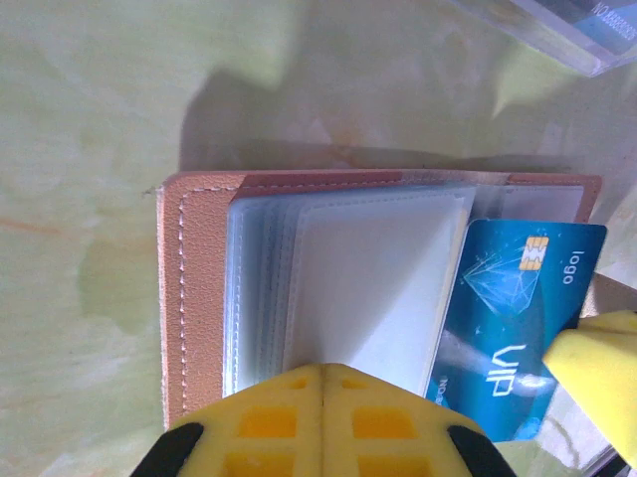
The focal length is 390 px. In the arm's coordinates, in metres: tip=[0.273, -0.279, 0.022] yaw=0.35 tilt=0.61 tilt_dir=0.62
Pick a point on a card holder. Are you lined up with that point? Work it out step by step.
Card holder: at (199, 298)
Going straight down, the gripper lands at: (322, 360)
Gap right in the image ≈ -0.027 m
Gap up in the image ≈ 0.023 m
Image right, in the arm's axes = (cos(yaw), sin(yaw)) = (cos(0.35), sin(0.35)) = (0.939, 0.343)
Image up, in the arm's axes = (-sin(yaw), cos(yaw)) = (-0.343, 0.939)
Move = gap right × image right + gap up × image up = -0.027 × (0.939, 0.343) + 0.023 × (-0.343, 0.939) = (-0.033, 0.012) m
New position = tip + move = (0.273, -0.279) + (-0.033, 0.012) = (0.240, -0.267) m
Distance to move = √((-0.033)² + 0.012²) = 0.035 m
Lined up (within 0.02 m)? 0.035 ≥ 0.02, so no
